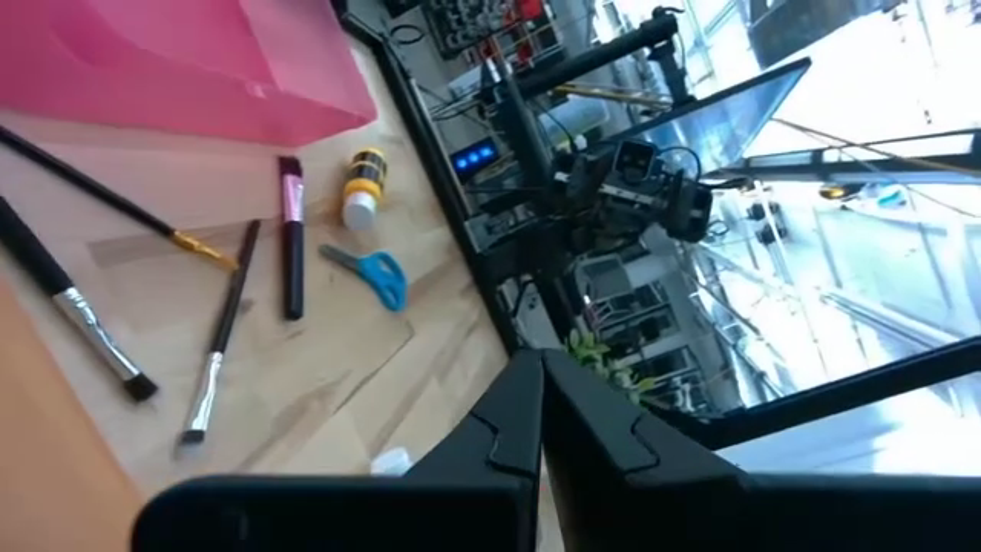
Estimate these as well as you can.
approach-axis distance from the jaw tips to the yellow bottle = 36 cm
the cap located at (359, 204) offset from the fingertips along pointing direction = 31 cm
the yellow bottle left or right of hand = left
